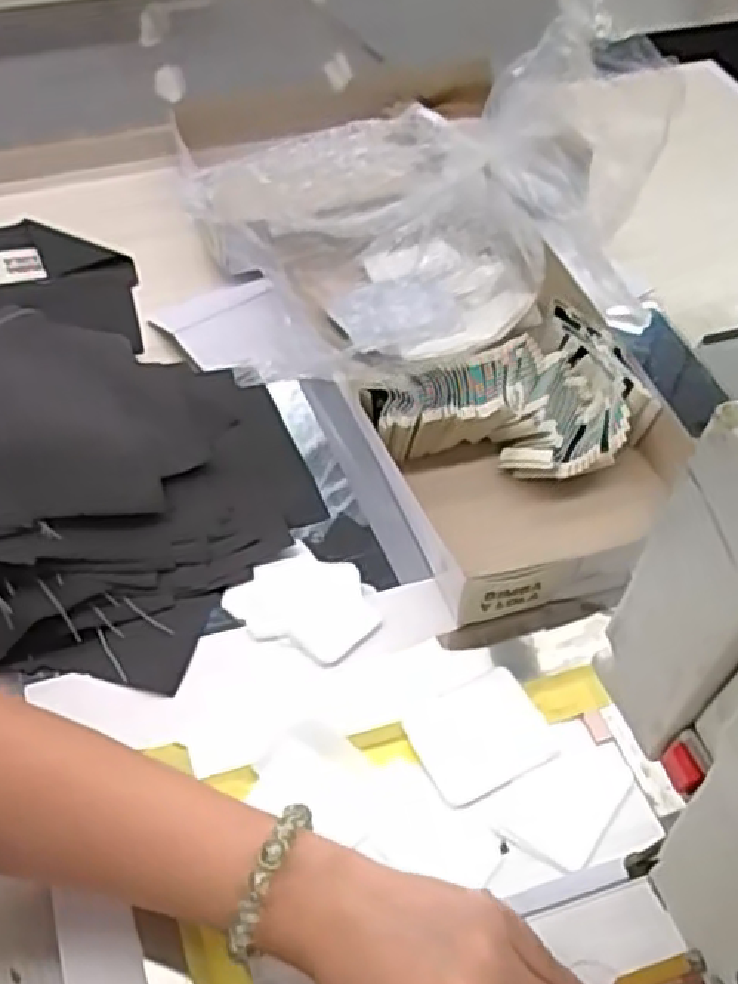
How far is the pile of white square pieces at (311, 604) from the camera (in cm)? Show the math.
Edges: (258, 640), (351, 563)
True span ≈ 6.5 cm
Apparent span = √((351 - 258)² + (640 - 563)²) = 121 px
Focal length ≈ 920 px
Distance = focal length × true span / apparent span = 920 × 6.5 / 121 = 49.4 cm
